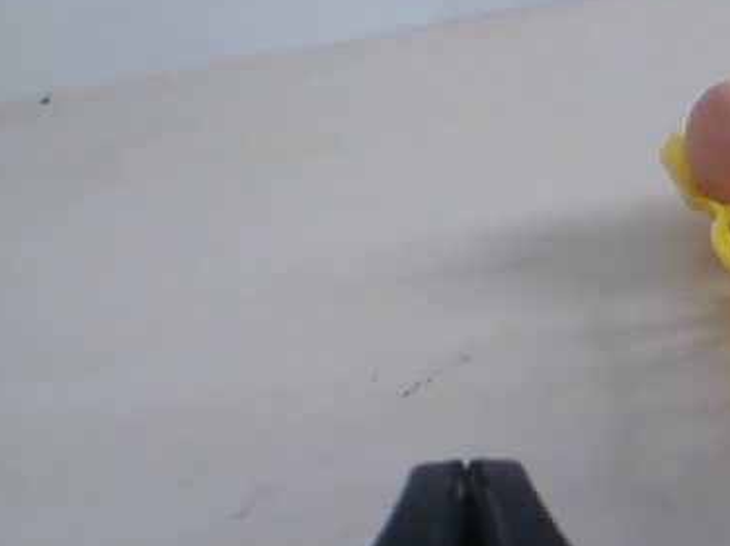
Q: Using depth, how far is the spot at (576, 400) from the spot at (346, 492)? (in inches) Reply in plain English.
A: The direct distance between the spot at (576, 400) and the spot at (346, 492) works out to 3.5 inches.
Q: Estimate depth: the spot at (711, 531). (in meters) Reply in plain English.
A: Measured from the camera, the spot at (711, 531) is 0.289 meters away.
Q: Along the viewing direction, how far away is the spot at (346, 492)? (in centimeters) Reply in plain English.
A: The camera is separated from the spot at (346, 492) by 33.3 centimeters.
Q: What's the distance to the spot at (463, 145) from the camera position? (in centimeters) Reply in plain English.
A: The distance from the camera to the spot at (463, 145) is 51.6 centimeters.
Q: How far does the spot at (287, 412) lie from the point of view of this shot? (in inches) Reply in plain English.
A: Looking through the camera, the spot at (287, 412) is about 14.6 inches away.
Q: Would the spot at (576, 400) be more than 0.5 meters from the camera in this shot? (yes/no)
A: no
